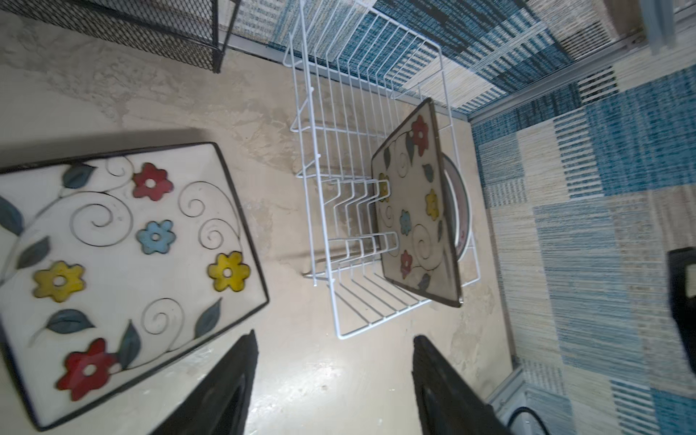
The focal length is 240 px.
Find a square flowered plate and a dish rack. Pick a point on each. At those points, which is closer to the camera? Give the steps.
Square flowered plate: at (131, 275), depth ≈ 24.4 cm
Dish rack: at (349, 46), depth ≈ 44.8 cm
Depths: 24.4 < 44.8
Closer to the camera: square flowered plate
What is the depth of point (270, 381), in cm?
33.3
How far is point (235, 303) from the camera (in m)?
0.297
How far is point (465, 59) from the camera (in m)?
0.548
